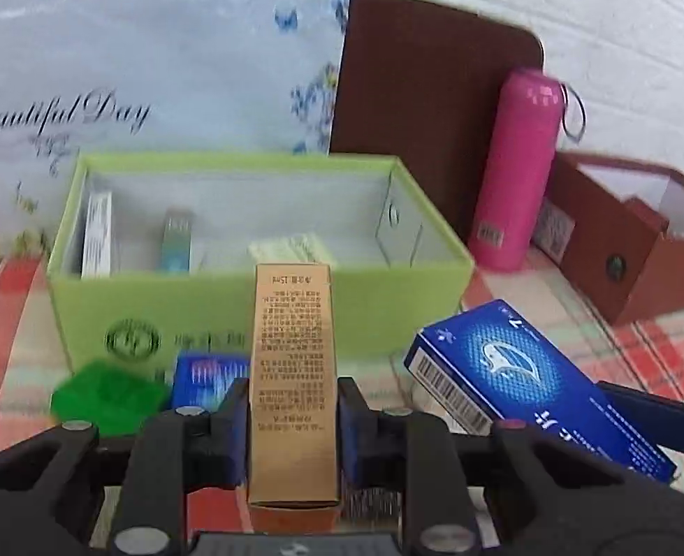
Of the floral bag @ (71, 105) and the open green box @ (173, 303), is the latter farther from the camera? no
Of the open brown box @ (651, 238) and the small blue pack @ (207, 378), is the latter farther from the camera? no
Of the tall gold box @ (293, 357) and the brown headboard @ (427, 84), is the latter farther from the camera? yes
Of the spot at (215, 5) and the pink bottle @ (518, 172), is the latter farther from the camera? yes
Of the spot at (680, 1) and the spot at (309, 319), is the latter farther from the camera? no
